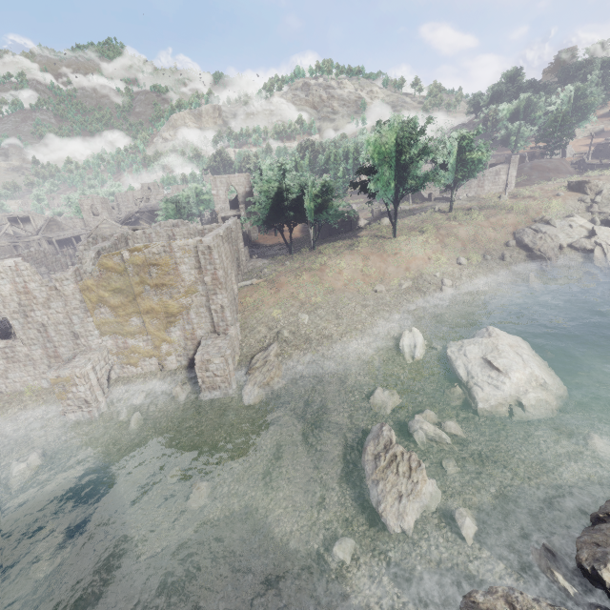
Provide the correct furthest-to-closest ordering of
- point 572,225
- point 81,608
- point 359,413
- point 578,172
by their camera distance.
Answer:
point 578,172, point 572,225, point 359,413, point 81,608

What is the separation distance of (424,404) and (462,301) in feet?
45.8

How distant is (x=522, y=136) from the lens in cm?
6694

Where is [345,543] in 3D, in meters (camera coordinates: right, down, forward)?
(1.56, 9.17, 11.72)

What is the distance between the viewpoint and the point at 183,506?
14.8 meters

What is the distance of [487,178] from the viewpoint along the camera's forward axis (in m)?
46.1

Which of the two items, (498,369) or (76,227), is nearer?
(498,369)

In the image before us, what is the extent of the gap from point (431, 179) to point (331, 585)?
31112 mm

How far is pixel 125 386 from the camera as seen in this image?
74.9ft

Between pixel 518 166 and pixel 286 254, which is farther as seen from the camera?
pixel 518 166

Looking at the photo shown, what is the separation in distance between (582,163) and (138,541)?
244 feet

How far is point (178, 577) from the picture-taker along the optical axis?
12.1 metres

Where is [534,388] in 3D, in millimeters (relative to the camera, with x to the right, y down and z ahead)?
(12871, 4683, 17125)

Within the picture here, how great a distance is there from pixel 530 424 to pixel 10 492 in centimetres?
2845

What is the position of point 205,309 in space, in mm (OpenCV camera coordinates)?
(-7358, 317, 22531)

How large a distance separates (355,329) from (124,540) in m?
18.9

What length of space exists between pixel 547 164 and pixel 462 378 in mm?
51941

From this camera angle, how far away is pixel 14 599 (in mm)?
12484

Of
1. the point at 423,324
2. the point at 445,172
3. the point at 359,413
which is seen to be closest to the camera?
the point at 359,413

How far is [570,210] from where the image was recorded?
116 feet

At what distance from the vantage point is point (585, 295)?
27.6 m

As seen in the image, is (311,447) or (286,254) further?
(286,254)

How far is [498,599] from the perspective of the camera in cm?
892
